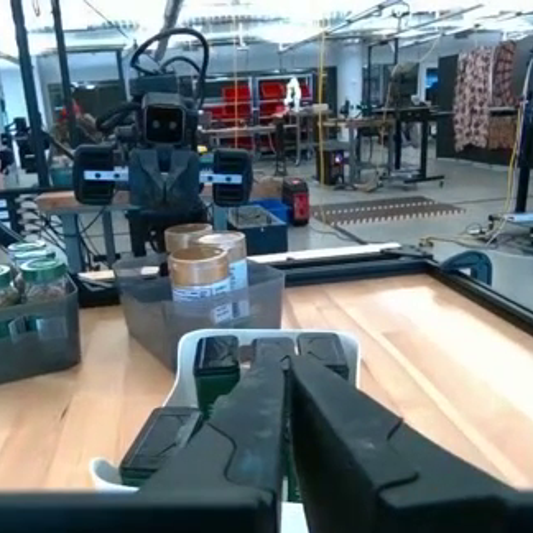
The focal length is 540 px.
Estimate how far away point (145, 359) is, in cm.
54.2
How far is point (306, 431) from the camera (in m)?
0.088
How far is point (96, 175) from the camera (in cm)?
57.4
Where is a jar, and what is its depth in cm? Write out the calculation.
Position in the image: (41, 270)
Opposite edges: (24, 282), (67, 278)
Span in pixels = √((67 - 24)² + (282 - 278)²) = 43 px
Real span ≈ 4.2 cm
Depth = focal length × real span / span in pixels = 540 × 4.2 / 43 = 52.7 cm
